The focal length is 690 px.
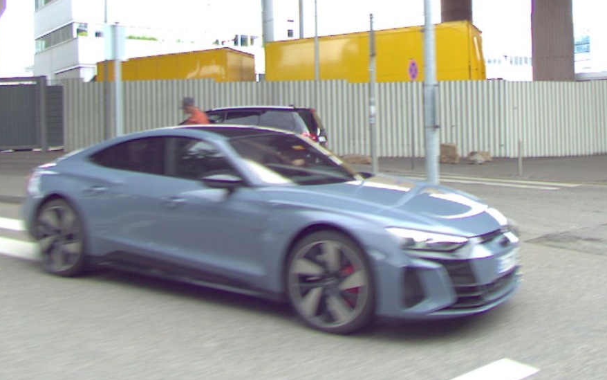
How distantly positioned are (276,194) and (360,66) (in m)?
20.6

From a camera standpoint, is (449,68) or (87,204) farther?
(449,68)

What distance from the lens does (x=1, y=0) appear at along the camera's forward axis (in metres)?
42.2

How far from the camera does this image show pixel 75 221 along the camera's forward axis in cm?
635

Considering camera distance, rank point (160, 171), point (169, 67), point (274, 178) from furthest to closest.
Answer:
1. point (169, 67)
2. point (160, 171)
3. point (274, 178)

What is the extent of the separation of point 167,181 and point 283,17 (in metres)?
66.4

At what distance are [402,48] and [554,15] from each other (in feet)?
38.0

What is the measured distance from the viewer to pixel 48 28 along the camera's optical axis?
212ft

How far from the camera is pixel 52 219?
6469mm

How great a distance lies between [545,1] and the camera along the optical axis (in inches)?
1260

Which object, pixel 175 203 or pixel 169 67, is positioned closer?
pixel 175 203

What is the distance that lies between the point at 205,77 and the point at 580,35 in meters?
19.3

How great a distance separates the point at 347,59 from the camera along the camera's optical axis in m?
25.2

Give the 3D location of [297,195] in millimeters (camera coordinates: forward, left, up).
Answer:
(5070, 48, -33)

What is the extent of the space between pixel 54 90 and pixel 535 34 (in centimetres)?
2230

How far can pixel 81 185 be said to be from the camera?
623 cm

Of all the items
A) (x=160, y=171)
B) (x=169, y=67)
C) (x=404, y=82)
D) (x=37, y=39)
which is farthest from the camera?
(x=37, y=39)

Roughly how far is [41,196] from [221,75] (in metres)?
21.4

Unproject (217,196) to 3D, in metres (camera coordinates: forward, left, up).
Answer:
(5.43, 0.68, -0.05)

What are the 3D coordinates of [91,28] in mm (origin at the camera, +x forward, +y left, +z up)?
(59818, 18931, 13853)

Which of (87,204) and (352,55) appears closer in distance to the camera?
(87,204)

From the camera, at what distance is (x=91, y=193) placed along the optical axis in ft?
20.3

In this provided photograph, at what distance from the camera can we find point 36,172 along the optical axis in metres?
6.76
